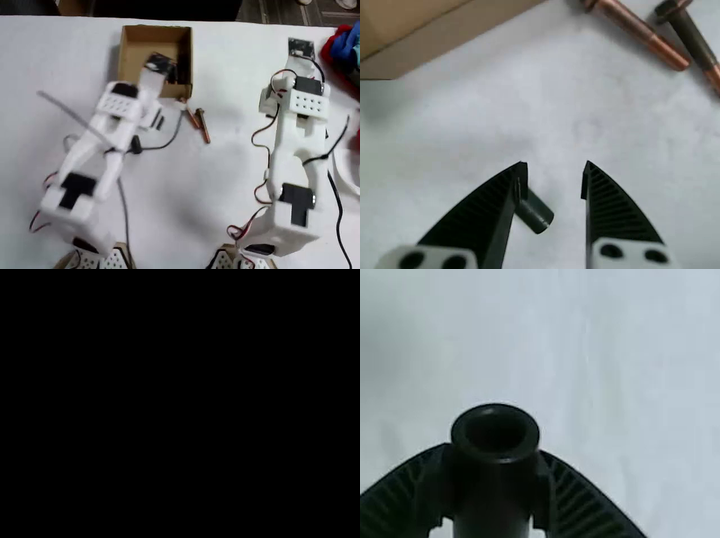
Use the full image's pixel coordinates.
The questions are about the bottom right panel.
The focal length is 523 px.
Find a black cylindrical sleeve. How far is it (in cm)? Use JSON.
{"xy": [494, 517], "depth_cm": 12.6}
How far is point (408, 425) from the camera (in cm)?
20.9
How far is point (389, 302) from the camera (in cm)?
20.4
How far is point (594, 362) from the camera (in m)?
0.20
